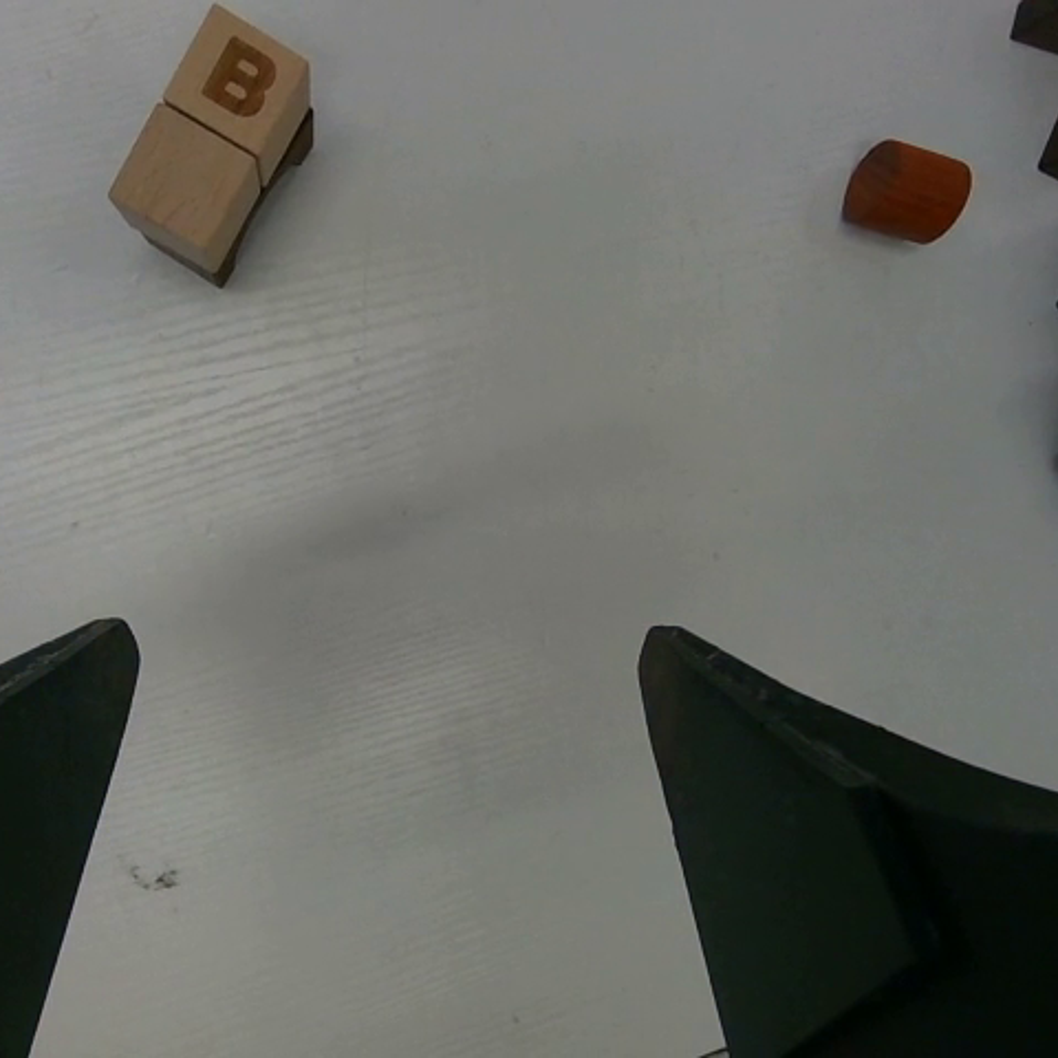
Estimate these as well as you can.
**Confirm or deny: the reddish-brown rounded block is wider than 0.08 m. Return a boolean.**
false

**How far does the camera sit from the reddish-brown rounded block?**
0.292 m or so.

**In the actual world, the white table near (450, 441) is how far from the reddish-brown rounded block near (907, 192)?**
The distance is about 0.178 m.

